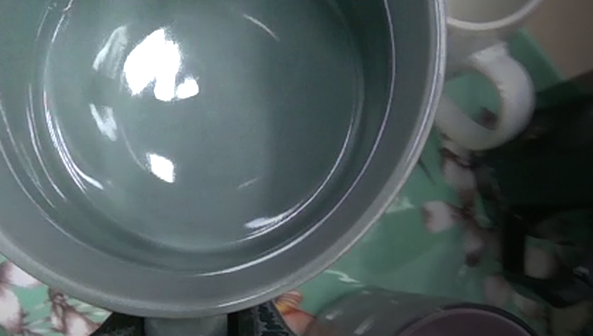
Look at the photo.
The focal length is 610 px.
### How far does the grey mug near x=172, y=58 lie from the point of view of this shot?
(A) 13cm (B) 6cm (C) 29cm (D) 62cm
A

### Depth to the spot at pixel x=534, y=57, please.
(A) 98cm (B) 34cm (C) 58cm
B

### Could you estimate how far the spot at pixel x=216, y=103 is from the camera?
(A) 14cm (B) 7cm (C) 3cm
A

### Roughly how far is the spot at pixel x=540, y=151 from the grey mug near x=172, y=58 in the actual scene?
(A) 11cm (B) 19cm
B

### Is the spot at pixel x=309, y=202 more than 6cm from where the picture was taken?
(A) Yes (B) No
A

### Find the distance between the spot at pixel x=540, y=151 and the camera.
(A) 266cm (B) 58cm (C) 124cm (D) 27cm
D

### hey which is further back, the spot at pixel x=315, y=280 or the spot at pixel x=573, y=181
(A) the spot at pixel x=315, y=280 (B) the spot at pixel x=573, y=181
A

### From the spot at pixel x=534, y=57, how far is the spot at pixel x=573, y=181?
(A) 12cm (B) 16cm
A

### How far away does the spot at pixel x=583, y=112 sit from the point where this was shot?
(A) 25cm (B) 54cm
A

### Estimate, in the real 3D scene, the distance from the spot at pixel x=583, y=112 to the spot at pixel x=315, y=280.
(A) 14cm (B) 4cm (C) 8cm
A

